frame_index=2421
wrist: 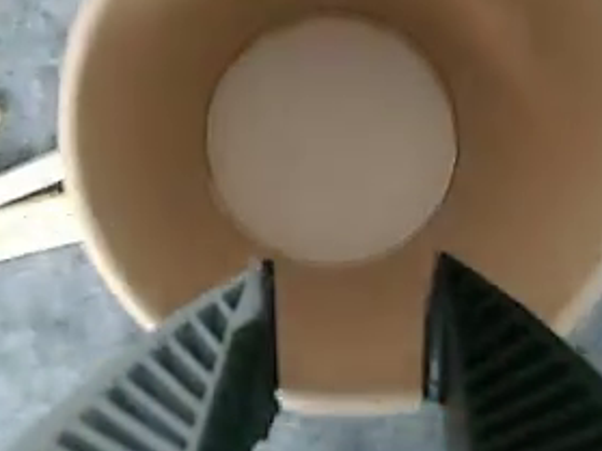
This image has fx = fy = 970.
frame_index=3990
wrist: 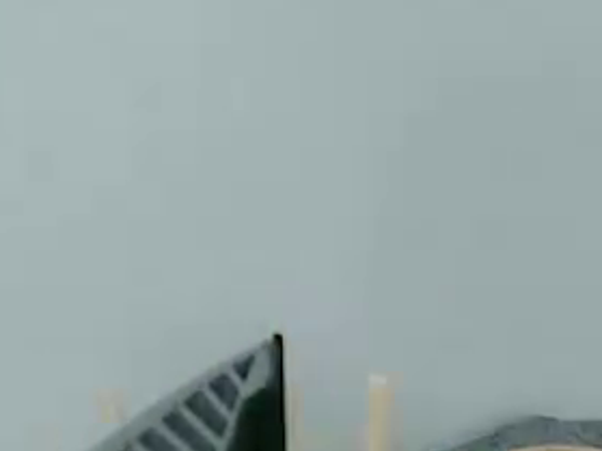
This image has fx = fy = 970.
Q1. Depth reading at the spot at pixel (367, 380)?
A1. In camera coordinates, the spot at pixel (367, 380) has a depth of 499 mm.

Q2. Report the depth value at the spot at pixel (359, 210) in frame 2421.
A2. The estimated depth of the spot at pixel (359, 210) in frame 2421 from the camera is 219 mm.

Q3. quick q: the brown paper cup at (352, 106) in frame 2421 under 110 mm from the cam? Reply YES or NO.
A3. NO

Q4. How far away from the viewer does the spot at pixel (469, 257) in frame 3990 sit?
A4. The distance between the lens and the spot at pixel (469, 257) in frame 3990 is 482 mm.

